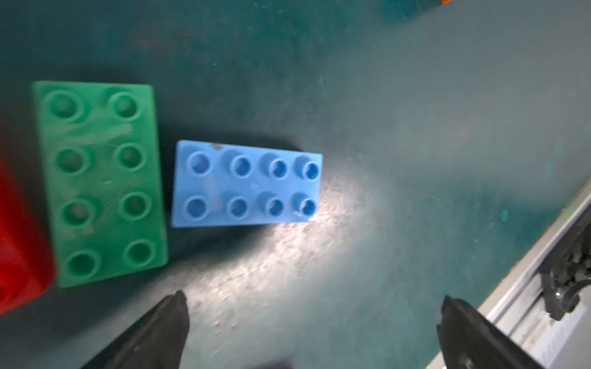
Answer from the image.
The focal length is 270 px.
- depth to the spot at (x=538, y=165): 23.9cm
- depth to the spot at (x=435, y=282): 19.8cm
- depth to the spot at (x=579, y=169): 27.7cm
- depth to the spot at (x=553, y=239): 26.4cm
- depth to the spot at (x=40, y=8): 9.6cm
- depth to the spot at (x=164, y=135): 11.6cm
